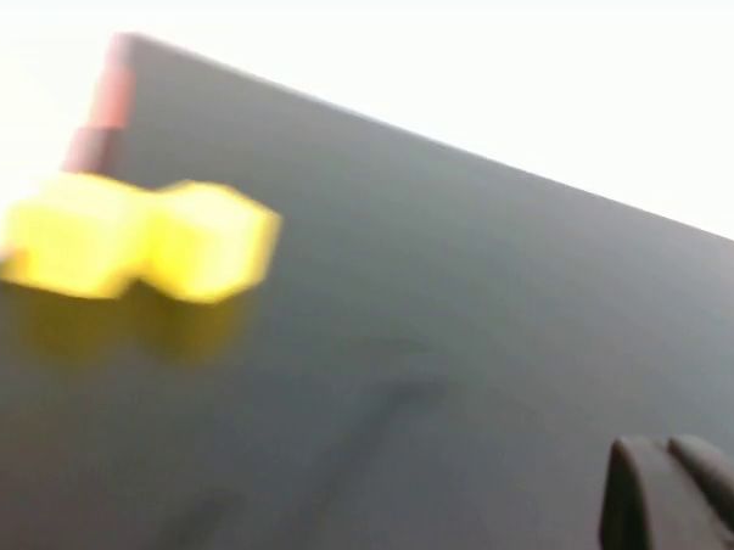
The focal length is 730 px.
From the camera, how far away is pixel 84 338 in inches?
10.53

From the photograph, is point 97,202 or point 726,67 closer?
point 97,202

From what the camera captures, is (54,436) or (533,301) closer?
(54,436)

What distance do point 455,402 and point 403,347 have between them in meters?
0.04

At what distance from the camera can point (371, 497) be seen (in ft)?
0.78

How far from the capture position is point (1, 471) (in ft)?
0.69

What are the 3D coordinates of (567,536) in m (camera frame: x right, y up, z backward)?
(0.066, -0.086, -0.243)

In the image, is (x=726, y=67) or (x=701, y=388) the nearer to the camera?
(x=701, y=388)

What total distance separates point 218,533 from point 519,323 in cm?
19.7

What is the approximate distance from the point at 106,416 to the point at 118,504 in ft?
0.12

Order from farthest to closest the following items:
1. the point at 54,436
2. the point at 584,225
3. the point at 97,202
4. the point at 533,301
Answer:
1. the point at 584,225
2. the point at 533,301
3. the point at 97,202
4. the point at 54,436

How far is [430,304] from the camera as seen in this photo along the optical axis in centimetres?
35.5

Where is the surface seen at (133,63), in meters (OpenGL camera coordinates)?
(-0.161, 0.146, -0.513)

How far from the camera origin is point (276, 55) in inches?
23.37

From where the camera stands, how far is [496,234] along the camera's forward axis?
45.2cm

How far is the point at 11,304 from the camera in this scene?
272mm

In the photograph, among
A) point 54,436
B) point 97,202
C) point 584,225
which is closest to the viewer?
point 54,436

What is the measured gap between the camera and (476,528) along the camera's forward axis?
0.24 meters

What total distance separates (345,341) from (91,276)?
0.10 metres

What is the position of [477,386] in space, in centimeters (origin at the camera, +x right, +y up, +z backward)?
(4.6, -4.6, -30.5)

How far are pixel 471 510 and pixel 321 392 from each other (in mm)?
70

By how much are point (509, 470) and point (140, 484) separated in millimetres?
127

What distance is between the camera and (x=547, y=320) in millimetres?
369
